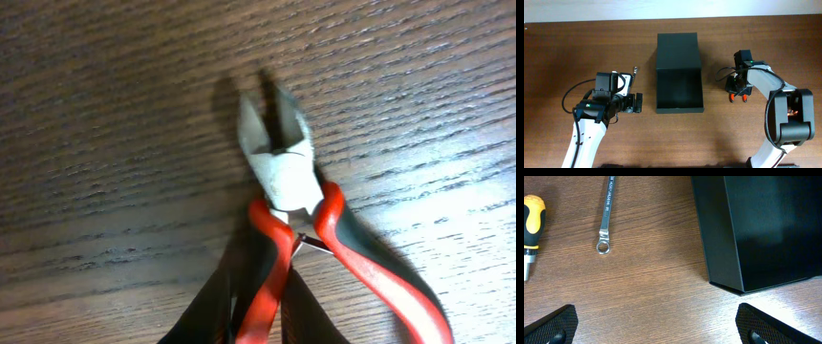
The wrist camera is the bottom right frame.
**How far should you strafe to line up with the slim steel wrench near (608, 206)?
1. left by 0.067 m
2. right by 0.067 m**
1

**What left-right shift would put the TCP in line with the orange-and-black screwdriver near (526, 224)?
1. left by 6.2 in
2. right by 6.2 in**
1

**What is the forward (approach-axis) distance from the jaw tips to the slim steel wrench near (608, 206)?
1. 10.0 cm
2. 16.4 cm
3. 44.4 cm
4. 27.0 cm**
2

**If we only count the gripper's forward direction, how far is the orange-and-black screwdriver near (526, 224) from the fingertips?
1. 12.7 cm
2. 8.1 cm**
1

